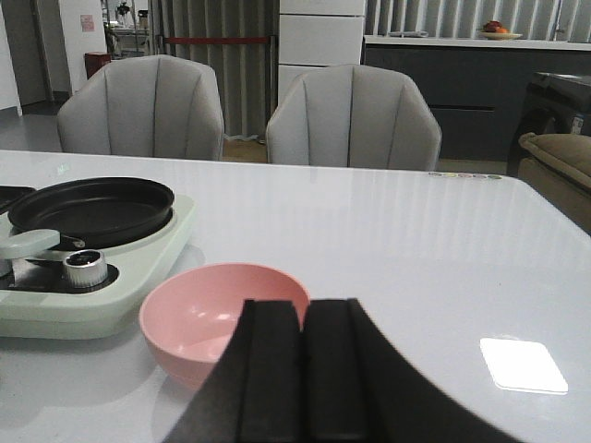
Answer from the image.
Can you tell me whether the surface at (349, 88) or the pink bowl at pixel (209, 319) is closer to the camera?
The pink bowl at pixel (209, 319), I think.
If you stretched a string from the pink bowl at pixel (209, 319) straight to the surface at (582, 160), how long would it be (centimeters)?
Best guess: 134.5 cm.
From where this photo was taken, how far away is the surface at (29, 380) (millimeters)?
I'd estimate 360 mm.
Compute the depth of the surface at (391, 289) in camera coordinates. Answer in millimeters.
It's 501 mm away.
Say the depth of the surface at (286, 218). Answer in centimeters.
Around 67.3 cm.
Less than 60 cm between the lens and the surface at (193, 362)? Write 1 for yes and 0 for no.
1
